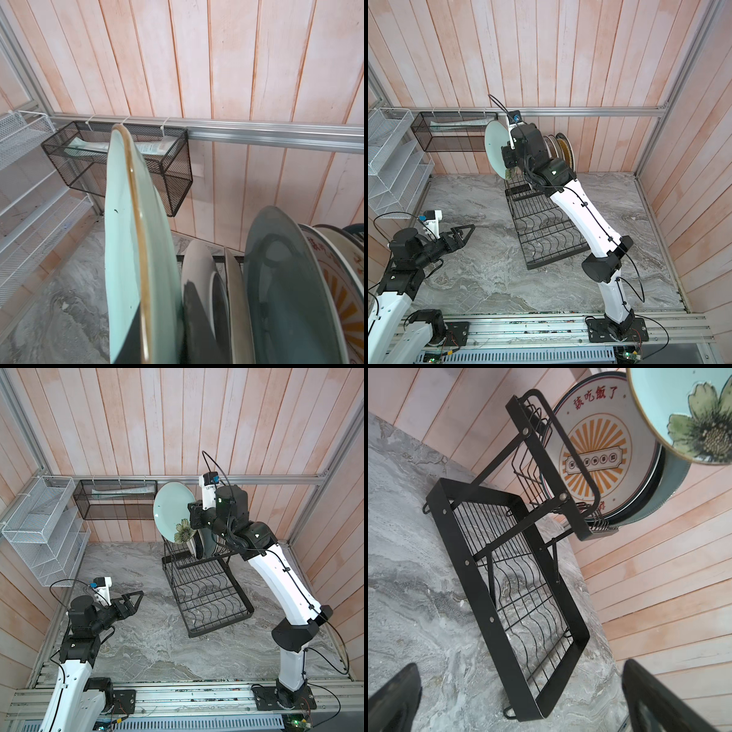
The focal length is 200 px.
The raised tier near (544, 462) lies to the gripper's right.
Counting only the direction the gripper points, the raised tier near (544, 462) is ahead of the jaw tips by 0.217 metres.
To line the gripper up with the raised tier near (544, 462) in its own frame, it must move 0.070 metres up.
